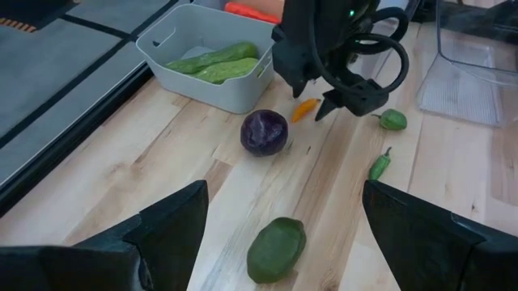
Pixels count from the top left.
If a tag for the gripper must sit beside it facing away from the small orange pepper at pixel <308, 105>, should it go on the gripper's left or right side? Return JSON.
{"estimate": "left"}

To touch the small orange pepper at pixel <308, 105>, would the camera have to travel farther than the dark green fruit at pixel <278, 246> is from it? Return JSON.
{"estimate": "yes"}

If I tell someone to run a cable straight from the camera to one object, which needs less cable, the dark green fruit at pixel <278, 246> or the small orange pepper at pixel <308, 105>? Return JSON.
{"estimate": "the dark green fruit"}

